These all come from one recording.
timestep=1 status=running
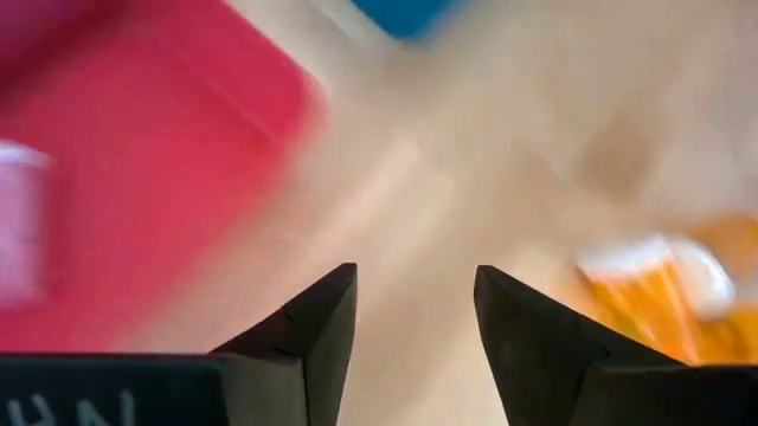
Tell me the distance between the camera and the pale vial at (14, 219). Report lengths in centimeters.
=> 15.1 centimetres
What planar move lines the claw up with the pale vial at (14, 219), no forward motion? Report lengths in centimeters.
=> 15.7 centimetres to the left, 0.3 centimetres up
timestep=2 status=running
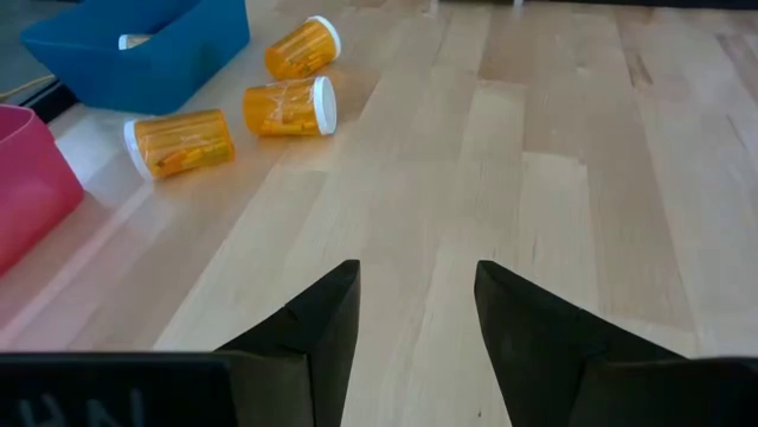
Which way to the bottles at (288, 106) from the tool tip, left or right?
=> left
